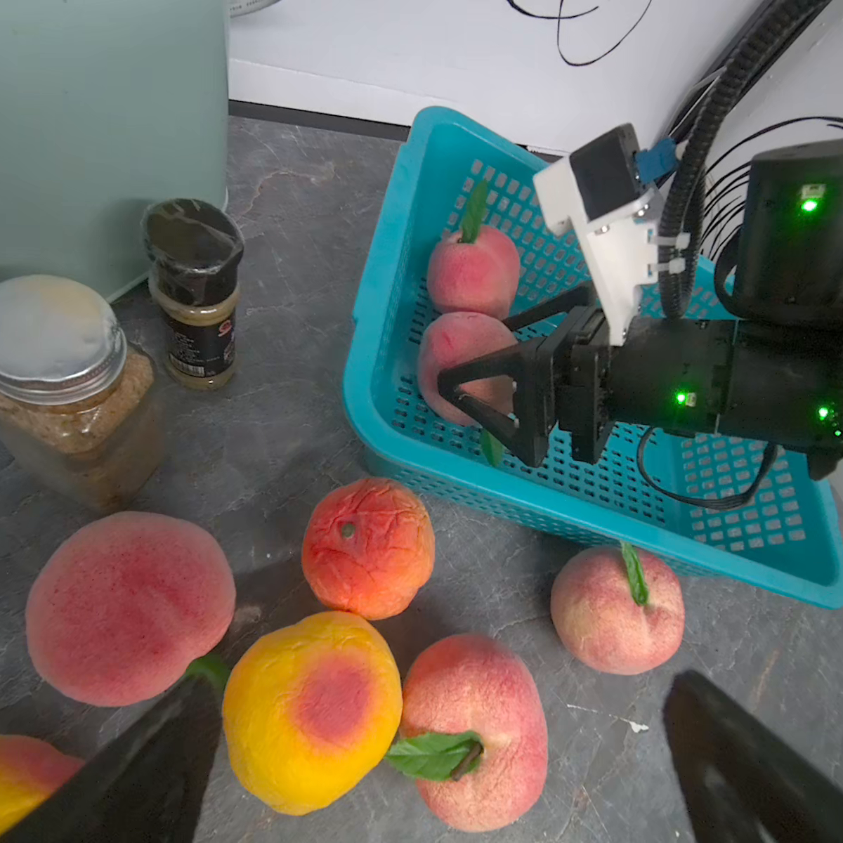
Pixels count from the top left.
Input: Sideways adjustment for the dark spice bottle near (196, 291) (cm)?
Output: 11 centimeters left or so.
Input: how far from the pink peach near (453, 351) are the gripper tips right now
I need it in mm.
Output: About 220 millimeters straight-line.
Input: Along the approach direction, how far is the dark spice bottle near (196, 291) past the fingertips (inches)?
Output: Estimated 6 inches.
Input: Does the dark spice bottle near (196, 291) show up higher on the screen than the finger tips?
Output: Yes.
